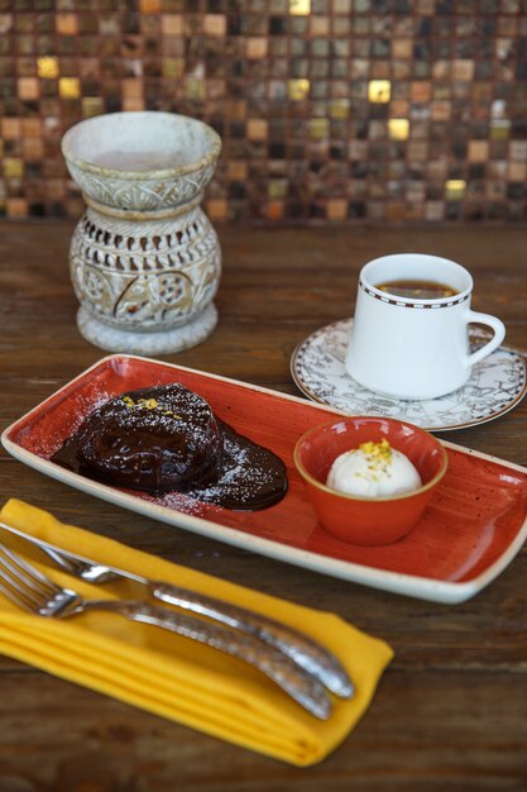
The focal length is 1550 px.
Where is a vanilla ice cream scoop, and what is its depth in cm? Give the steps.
Position in the image: (373, 472)
Opposite edges: (329, 472), (417, 472)
Apparent span = 417 - 329 = 88 px
Real span: about 3.7 cm
Depth = focal length * real span / apparent span = 1550 * 3.7 / 88 = 65.2 cm
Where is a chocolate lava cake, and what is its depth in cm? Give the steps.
Position in the image: (173, 449)
Opposite edges: (80, 426), (284, 477)
Apparent span = sqrt((284 - 80)^2 + (477 - 426)^2) = 210 px
Real span: about 9.4 cm
Depth = focal length * real span / apparent span = 1550 * 9.4 / 210 = 69.4 cm
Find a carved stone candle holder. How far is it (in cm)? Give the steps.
Position in the image: (143, 232)
Opposite edges: (138, 113), (148, 353)
Apparent span = sqrt((148 - 138)^2 + (353 - 113)^2) = 240 px
Real span: about 12.4 cm
Depth = focal length * real span / apparent span = 1550 * 12.4 / 240 = 80.1 cm
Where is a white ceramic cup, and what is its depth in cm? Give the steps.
Position in the image: (415, 329)
Opposite edges: (402, 397), (430, 256)
Apparent span = sqrt((430 - 402)^2 + (397 - 256)^2) = 144 px
Real span: about 7.0 cm
Depth = focal length * real span / apparent span = 1550 * 7.0 / 144 = 75.3 cm
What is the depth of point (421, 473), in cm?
66.7
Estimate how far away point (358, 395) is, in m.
0.76
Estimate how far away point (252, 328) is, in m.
0.85
